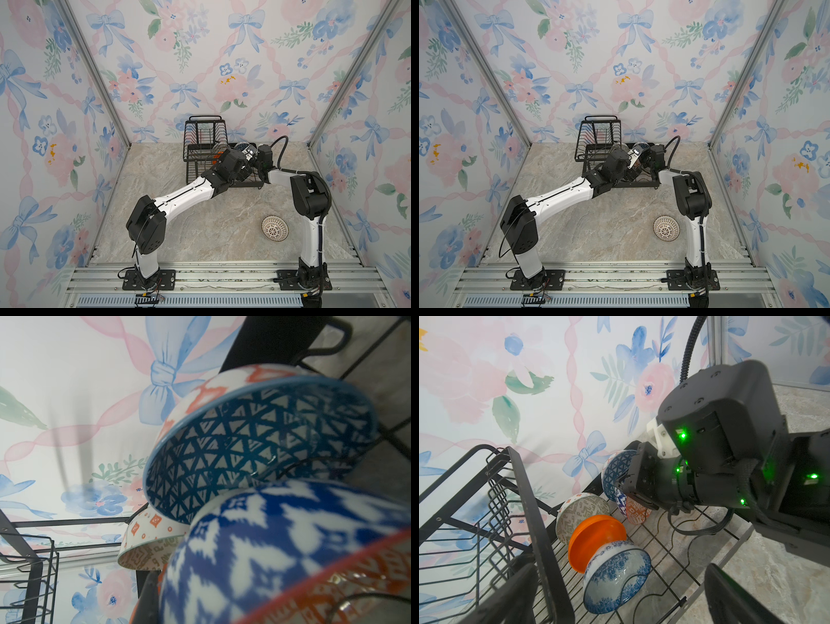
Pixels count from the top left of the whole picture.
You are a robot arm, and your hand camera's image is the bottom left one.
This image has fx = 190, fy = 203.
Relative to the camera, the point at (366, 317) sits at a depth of 134 mm.
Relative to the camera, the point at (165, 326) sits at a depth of 183 mm.
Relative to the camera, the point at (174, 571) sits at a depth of 67 mm.
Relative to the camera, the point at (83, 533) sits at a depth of 485 mm.
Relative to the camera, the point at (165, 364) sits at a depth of 210 mm.
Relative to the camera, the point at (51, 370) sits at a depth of 171 mm.
